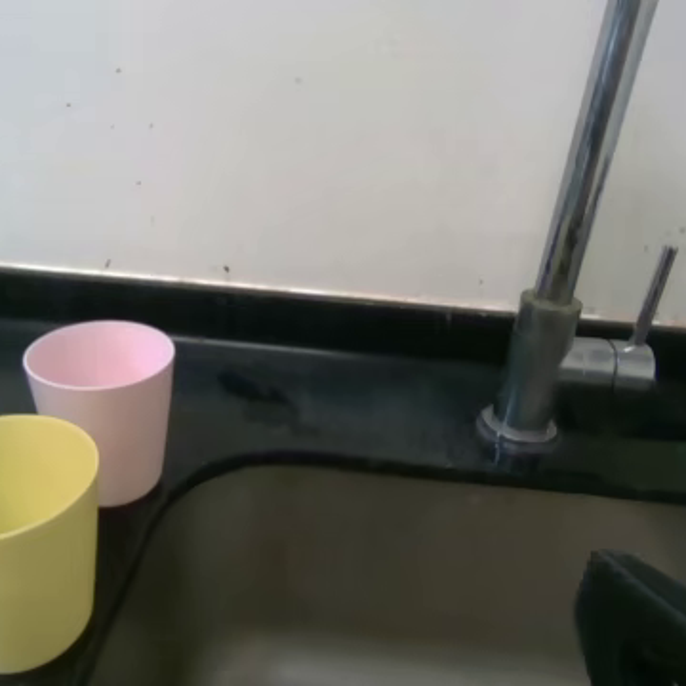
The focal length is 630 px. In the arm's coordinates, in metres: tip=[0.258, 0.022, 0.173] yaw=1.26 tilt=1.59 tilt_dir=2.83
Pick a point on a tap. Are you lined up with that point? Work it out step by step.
Tap: at (584, 229)
Where the gripper would land if it went straight down: below the picture
Error right in the picture ~ 0.173 m
Error up in the picture ~ 0.283 m
Picture right, in the arm's axes = (cos(yaw), sin(yaw)) = (cos(1.26), sin(1.26)) = (0.306, 0.952)
Picture up, in the arm's axes = (-sin(yaw), cos(yaw)) = (-0.952, 0.306)
Move = error right * picture right + error up * picture up = 0.173 * (0.306, 0.952) + 0.283 * (-0.952, 0.306) = (-0.216, 0.251) m
Target = tip + move = (0.258, 0.022) + (-0.216, 0.251) = (0.042, 0.273) m
Length of the move = sqrt((-0.216)**2 + 0.251**2) = 0.331 m
Lined up (within 0.02 m)? 0.331 >= 0.02, so no
